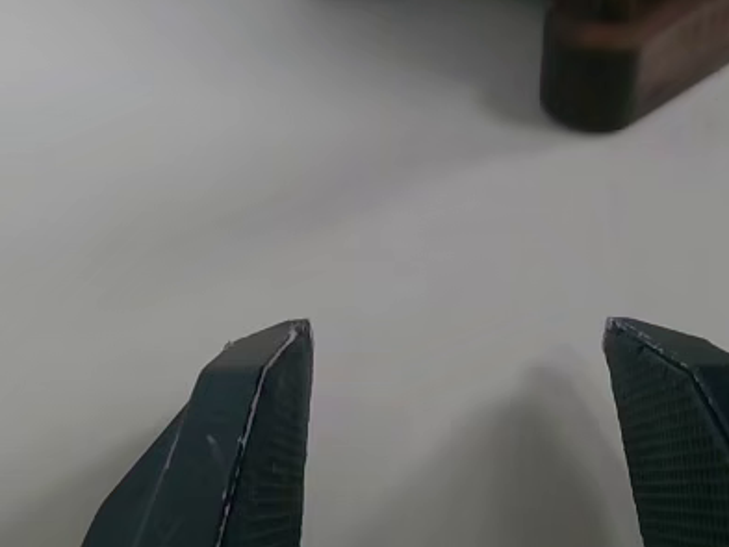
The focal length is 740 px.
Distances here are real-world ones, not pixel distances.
How much is the distance from the point at (232, 494) to the point at (655, 510)? No need to be exact. Answer: 5 centimeters
between the point at (661, 36) and the point at (232, 494) which is further from camera Answer: The point at (661, 36)
What's the z-distance of the point at (652, 32) from the camera? No need to be exact. Answer: 15 centimeters
Could you estimate how far the point at (726, 71) is from the camera? No need to be exact. Answer: 17 centimeters
Determine the distance from the point at (652, 32) to the point at (507, 546). No need to be exact. Answer: 11 centimeters
